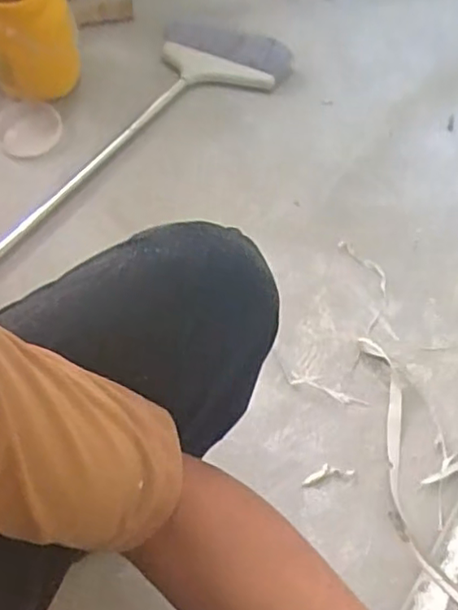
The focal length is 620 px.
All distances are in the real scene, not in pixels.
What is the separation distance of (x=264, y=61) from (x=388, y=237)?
17.32 inches

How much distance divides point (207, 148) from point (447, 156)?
15.64 inches

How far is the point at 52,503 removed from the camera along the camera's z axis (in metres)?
0.322

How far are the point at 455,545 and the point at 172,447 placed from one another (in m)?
0.537

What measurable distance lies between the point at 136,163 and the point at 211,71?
245mm

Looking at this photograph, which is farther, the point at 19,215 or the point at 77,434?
the point at 19,215

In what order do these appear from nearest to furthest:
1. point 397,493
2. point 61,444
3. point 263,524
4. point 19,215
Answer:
point 61,444
point 263,524
point 397,493
point 19,215

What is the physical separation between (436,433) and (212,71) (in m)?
0.732

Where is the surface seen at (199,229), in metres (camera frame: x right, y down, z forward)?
(-0.020, -0.051, 0.423)

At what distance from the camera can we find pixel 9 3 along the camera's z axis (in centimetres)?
95.7

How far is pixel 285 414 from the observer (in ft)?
2.842

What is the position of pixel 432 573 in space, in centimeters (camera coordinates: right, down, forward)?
(24.4, 32.3, 75.1)

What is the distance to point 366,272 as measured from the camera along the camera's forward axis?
38.27 inches

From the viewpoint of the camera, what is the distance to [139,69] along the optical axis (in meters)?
1.214

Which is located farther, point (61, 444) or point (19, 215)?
point (19, 215)

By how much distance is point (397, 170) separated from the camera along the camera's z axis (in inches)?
41.40

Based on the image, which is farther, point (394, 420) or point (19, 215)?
point (19, 215)

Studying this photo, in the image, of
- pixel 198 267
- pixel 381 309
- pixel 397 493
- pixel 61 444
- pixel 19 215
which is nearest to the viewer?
pixel 61 444

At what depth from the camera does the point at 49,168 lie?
3.392 feet

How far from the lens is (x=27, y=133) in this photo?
1130mm

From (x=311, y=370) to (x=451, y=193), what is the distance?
0.400 m

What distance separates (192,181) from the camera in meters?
1.023

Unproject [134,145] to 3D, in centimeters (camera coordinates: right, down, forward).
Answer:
(-16.3, -27.3, 105.8)
